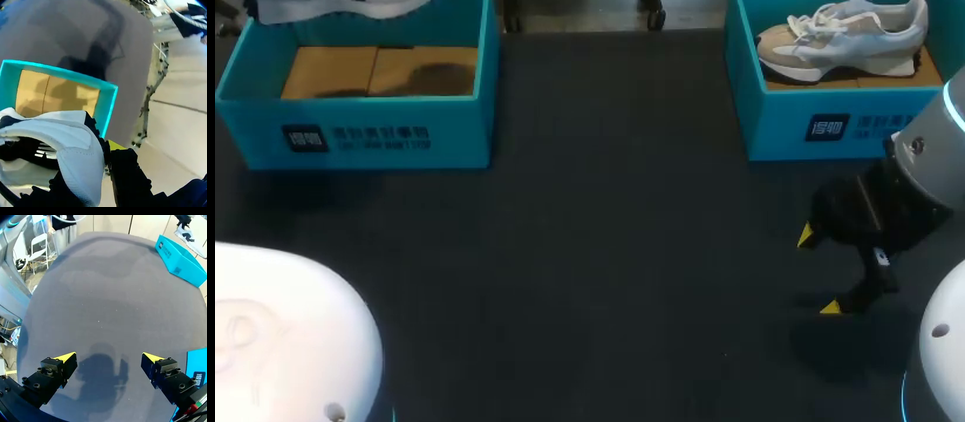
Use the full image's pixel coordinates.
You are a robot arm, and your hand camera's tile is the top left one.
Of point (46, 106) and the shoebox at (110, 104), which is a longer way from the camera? point (46, 106)
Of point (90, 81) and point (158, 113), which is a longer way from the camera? point (158, 113)
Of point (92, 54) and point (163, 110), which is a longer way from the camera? point (163, 110)
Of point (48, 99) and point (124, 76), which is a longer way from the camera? point (124, 76)
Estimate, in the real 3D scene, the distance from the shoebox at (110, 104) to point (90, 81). 8.7 cm
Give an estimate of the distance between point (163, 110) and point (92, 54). 116.4 cm
